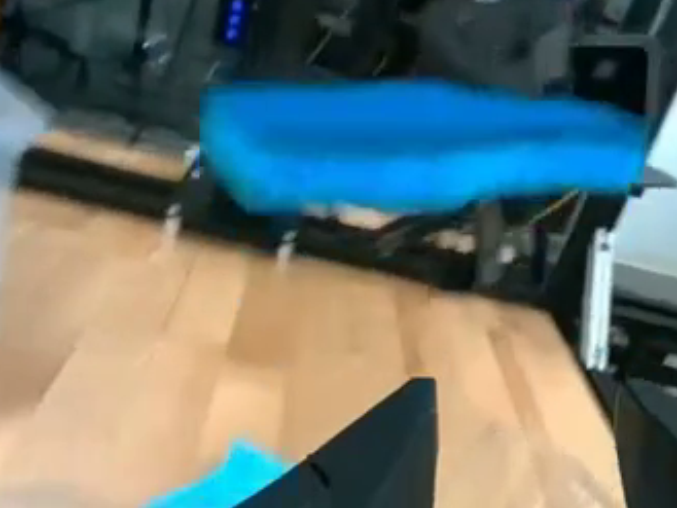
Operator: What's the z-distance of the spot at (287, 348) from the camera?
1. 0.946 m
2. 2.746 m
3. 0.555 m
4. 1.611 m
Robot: 3.
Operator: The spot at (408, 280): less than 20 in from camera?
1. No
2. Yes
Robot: 1.
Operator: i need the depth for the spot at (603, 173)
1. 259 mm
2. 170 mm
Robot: 2.
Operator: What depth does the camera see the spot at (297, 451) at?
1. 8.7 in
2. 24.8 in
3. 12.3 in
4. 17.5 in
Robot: 4.
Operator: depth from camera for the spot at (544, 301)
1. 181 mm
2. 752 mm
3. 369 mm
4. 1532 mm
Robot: 2.
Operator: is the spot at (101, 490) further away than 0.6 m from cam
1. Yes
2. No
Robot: 2.
